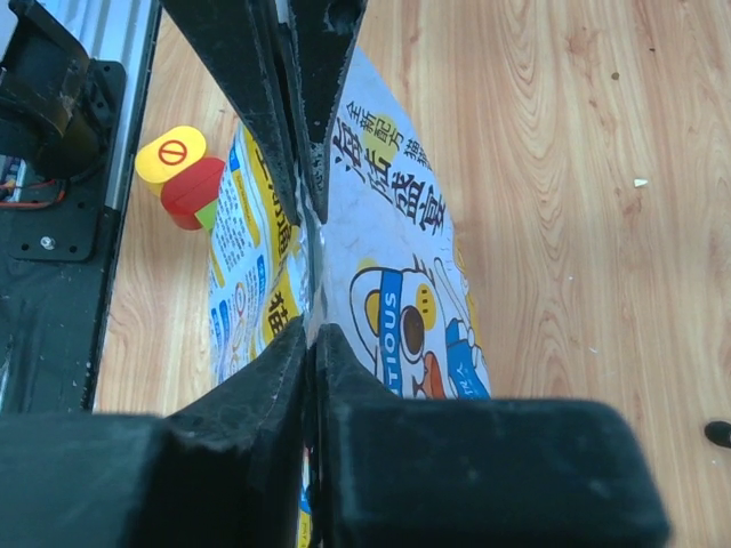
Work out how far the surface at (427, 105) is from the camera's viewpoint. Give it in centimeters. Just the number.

47.9

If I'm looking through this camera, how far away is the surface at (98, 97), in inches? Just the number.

17.0

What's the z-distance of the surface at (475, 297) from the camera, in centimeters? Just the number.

42.9

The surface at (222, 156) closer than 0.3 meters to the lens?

No

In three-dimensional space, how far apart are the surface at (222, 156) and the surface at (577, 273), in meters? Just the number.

0.336

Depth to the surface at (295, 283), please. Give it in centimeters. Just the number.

16.8

